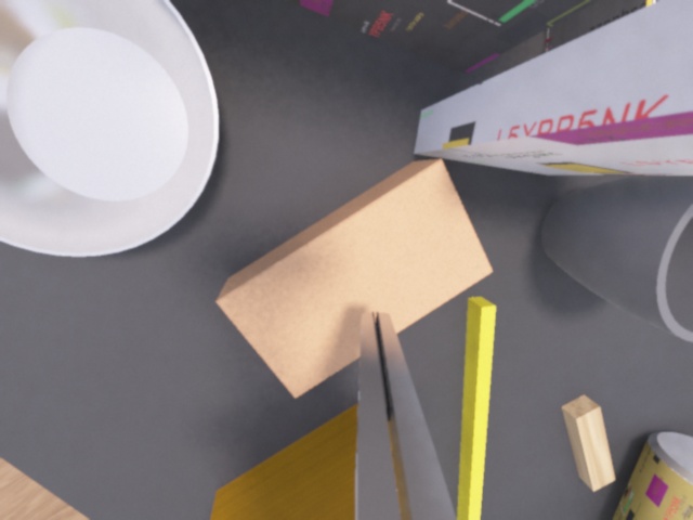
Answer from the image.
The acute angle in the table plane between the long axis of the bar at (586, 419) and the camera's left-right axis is 67°.
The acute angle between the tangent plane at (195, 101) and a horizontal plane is 49°.
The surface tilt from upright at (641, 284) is 2°.
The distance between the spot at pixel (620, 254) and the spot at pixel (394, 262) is 9.7 centimeters.
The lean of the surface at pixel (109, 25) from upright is 46°.
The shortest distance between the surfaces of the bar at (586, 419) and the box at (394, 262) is 15.4 centimeters.
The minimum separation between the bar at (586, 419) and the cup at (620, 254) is 10.2 centimeters.
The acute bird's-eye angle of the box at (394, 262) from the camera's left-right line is 31°.
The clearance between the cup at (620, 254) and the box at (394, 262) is 4.5 centimeters.
